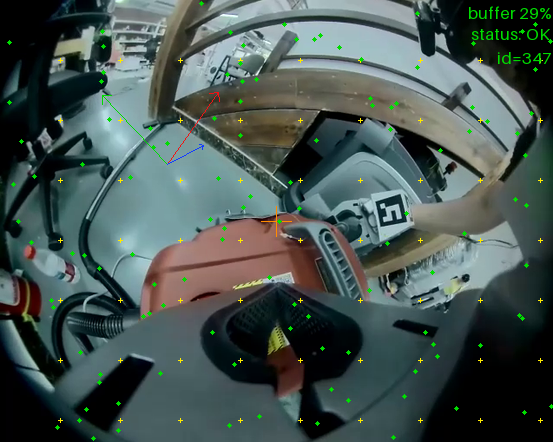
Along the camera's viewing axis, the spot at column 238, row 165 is 0.784m out.
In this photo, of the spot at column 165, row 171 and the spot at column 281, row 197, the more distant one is the spot at column 281, row 197.
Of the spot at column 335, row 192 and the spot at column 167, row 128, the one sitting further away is the spot at column 167, row 128.
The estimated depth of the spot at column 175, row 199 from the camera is 0.482m.
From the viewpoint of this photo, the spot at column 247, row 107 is 0.543m away.
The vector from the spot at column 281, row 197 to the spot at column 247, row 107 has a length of 0.546m.
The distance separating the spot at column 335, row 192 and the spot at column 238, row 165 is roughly 0.604m.
